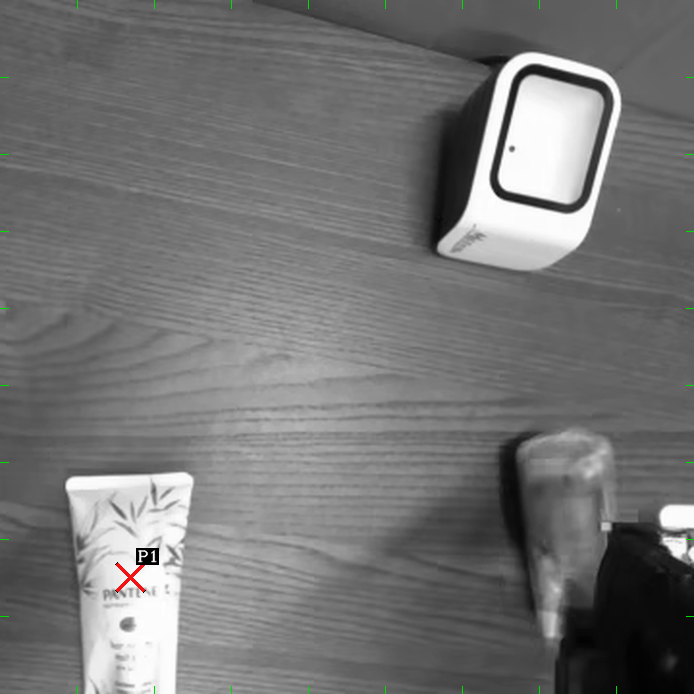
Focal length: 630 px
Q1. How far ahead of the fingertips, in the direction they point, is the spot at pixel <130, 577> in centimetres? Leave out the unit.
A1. 20.0

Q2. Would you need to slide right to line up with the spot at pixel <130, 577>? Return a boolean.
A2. False

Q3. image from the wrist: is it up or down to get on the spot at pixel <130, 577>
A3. down

